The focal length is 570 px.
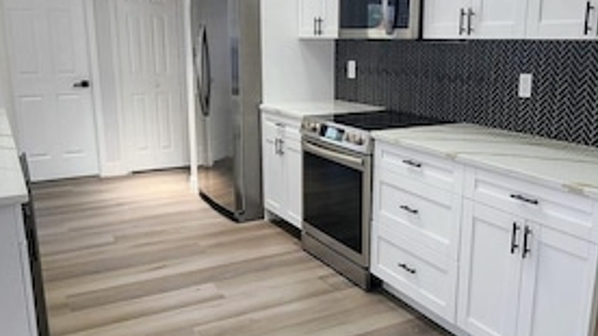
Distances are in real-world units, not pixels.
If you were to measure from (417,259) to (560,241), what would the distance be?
857 mm

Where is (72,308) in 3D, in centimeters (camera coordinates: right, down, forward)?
(-116, 73, 298)

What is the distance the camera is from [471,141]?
2.63m

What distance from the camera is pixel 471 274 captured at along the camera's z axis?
2.42 m

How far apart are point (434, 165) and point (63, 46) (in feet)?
13.9

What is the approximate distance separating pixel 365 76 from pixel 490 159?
192 cm

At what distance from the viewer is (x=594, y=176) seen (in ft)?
6.49

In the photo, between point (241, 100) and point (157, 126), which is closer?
point (241, 100)

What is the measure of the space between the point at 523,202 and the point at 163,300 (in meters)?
1.92

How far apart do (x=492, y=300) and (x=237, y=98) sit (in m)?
2.48

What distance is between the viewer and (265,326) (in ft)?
9.14

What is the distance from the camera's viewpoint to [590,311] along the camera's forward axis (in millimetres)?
1896

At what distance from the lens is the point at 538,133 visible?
278cm

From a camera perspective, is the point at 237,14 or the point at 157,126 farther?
the point at 157,126

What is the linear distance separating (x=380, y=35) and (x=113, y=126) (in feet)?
11.6

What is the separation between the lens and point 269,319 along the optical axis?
285 centimetres

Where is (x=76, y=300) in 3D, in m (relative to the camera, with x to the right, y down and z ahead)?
(-1.18, 0.70, 3.08)

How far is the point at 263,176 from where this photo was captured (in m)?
4.29

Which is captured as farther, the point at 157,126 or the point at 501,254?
the point at 157,126

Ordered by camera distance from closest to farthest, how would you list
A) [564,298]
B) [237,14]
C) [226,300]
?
1. [564,298]
2. [226,300]
3. [237,14]

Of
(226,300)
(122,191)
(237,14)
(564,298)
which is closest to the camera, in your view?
(564,298)

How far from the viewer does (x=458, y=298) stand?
2.51 metres

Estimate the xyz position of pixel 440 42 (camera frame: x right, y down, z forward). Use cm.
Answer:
(84, -74, 331)
